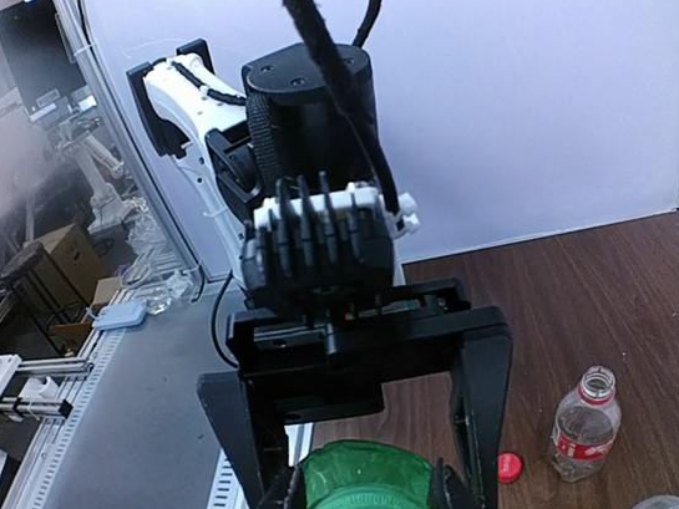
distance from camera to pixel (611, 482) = 0.328 m
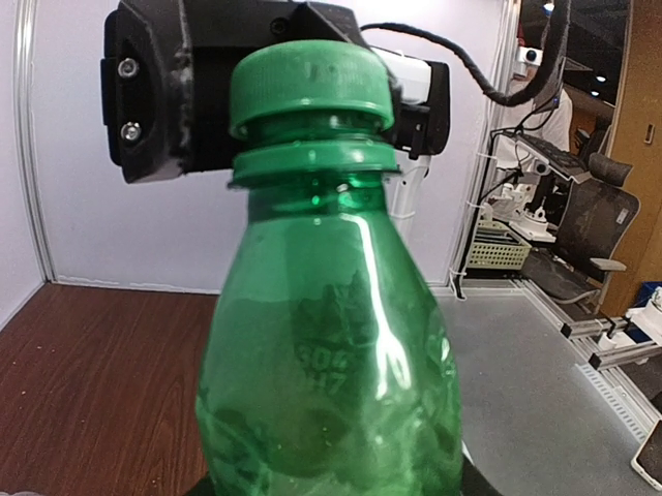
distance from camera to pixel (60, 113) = 0.532 m
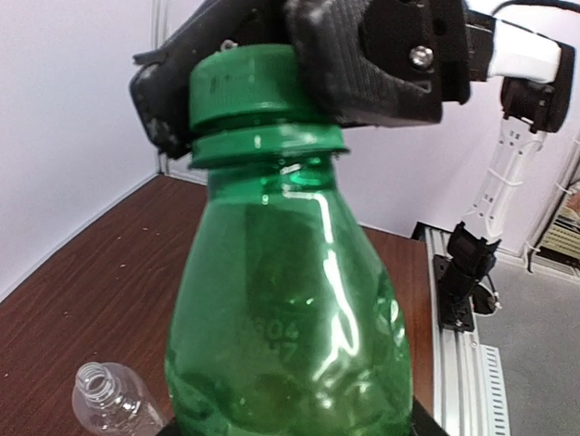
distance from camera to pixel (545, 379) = 0.356 m
